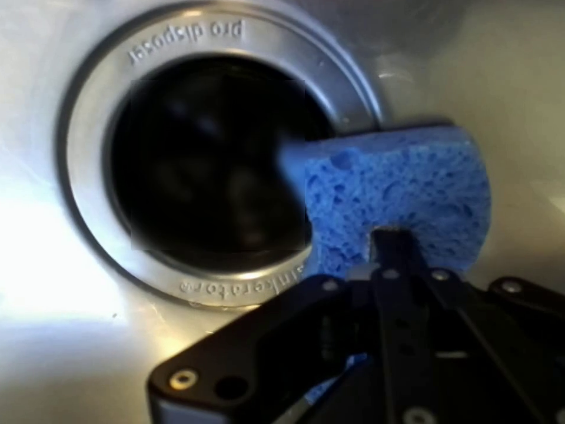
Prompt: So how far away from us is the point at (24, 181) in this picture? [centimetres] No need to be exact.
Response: About 16 cm.

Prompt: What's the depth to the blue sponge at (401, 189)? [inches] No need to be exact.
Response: About 6 in.

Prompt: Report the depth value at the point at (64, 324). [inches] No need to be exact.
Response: About 7 in.

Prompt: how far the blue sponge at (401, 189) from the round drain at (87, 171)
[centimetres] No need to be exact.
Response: About 11 cm.

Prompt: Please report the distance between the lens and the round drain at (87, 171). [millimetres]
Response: About 162 mm.

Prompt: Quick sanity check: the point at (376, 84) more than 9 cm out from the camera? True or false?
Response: True.

